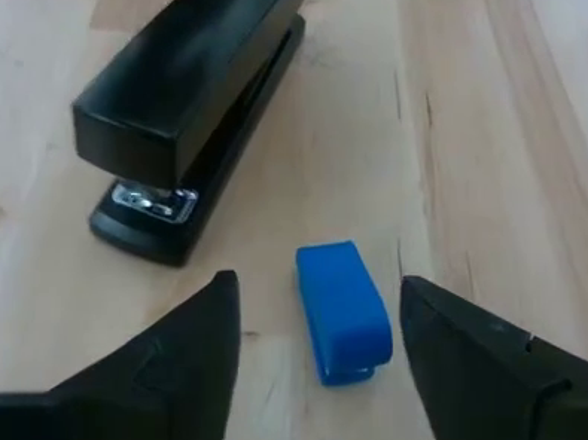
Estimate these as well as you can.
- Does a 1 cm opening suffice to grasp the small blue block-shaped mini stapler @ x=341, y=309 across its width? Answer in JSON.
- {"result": false}
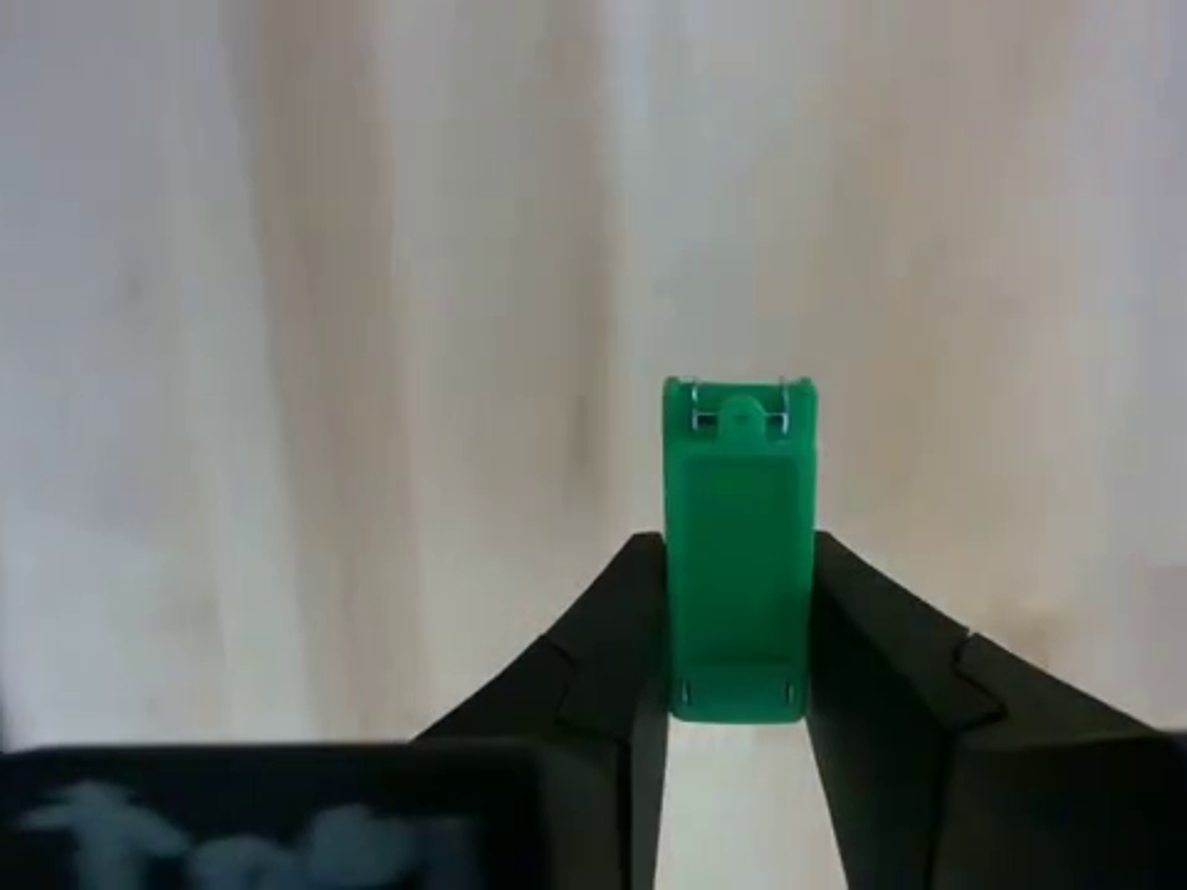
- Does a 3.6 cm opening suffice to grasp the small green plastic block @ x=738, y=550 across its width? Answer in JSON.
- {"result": true}
